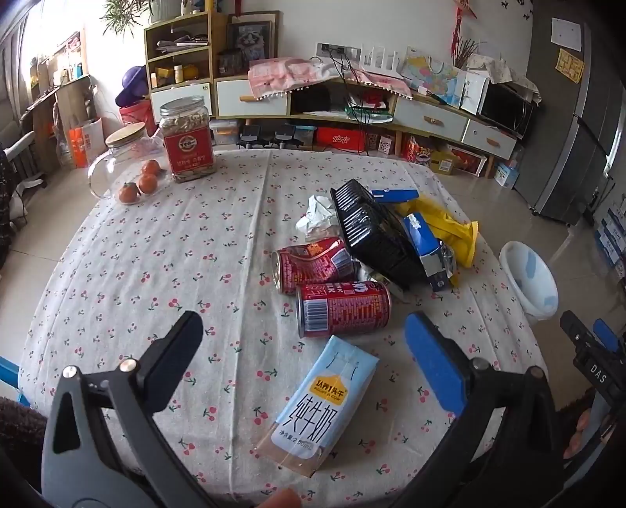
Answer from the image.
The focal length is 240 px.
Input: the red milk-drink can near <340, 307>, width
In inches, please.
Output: roughly 1.9 inches
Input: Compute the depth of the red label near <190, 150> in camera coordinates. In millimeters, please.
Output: roughly 370 millimeters
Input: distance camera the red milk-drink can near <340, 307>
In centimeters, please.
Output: roughly 20.3 centimeters
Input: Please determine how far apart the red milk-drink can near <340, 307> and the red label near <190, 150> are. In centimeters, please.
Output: roughly 36.2 centimeters
